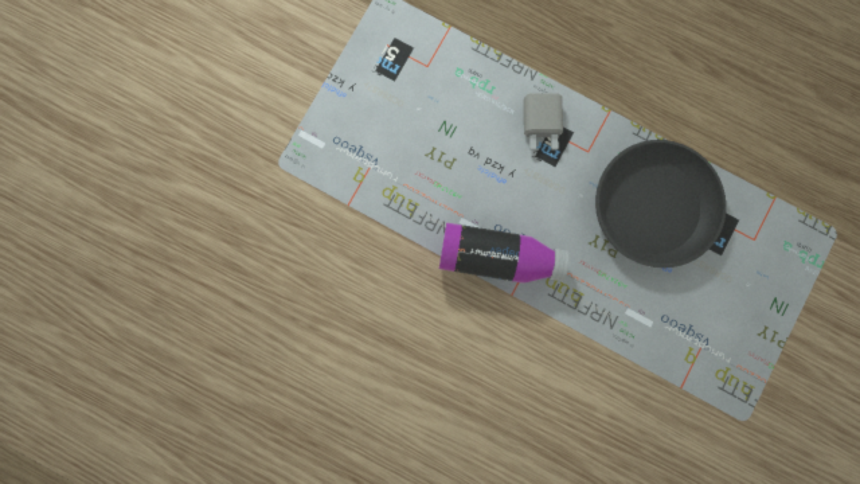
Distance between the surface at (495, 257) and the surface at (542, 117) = 0.153 meters
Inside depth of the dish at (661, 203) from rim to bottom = 0.021 meters
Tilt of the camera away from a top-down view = 6 degrees
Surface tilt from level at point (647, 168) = 0 degrees
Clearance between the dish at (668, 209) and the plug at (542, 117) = 0.050 meters
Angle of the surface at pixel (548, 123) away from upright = 87 degrees
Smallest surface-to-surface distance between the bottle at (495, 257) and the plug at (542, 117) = 0.090 meters
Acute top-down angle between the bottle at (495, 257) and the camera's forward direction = 79 degrees
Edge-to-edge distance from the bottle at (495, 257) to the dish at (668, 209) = 0.041 meters
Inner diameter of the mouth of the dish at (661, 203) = 0.122 meters
